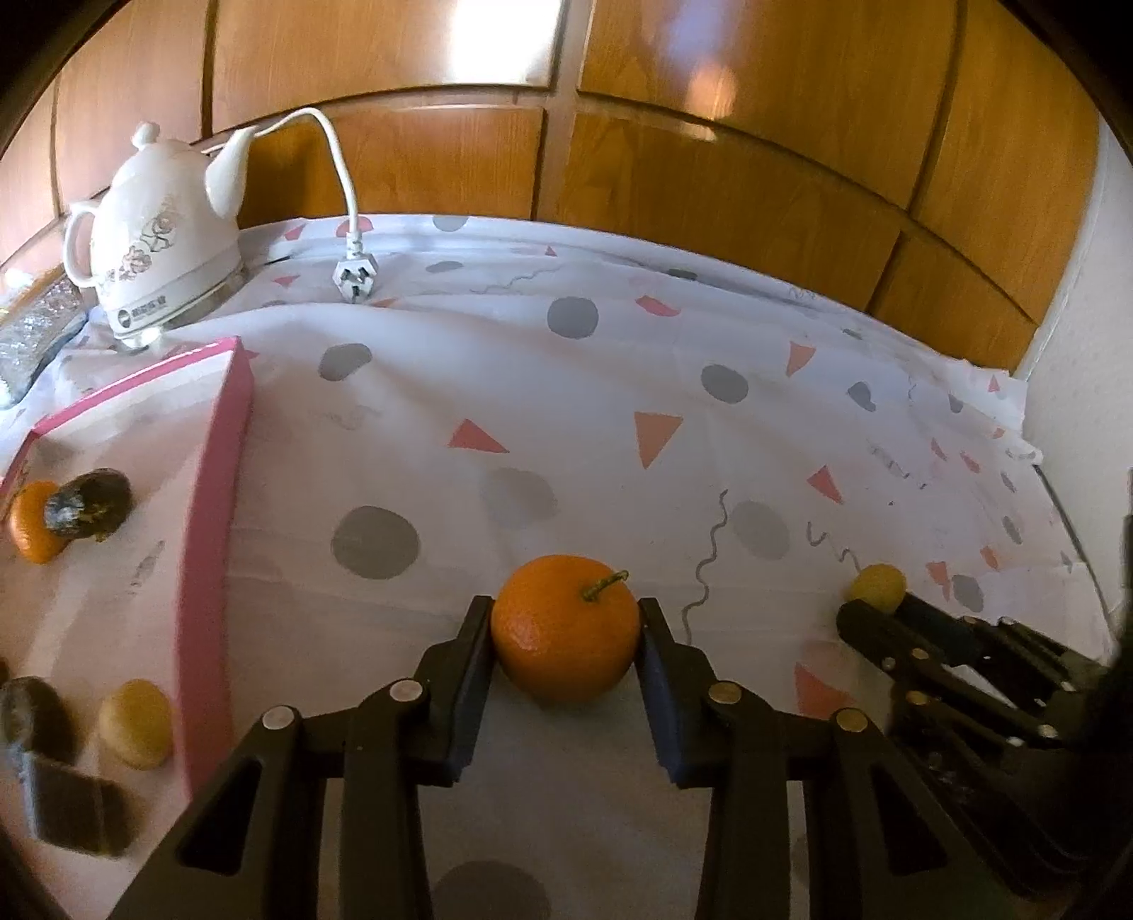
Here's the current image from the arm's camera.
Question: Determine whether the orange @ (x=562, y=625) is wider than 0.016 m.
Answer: yes

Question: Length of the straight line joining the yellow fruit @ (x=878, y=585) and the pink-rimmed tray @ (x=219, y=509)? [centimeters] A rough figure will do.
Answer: It's about 26 cm.

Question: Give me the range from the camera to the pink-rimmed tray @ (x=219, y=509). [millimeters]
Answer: 123 mm or so.

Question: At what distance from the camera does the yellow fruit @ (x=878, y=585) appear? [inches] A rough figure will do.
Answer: Around 6 in.

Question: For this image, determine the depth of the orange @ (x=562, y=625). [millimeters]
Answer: The camera is 94 mm from the orange @ (x=562, y=625).

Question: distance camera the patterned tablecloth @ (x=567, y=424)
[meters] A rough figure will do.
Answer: Looks like 0.19 m.

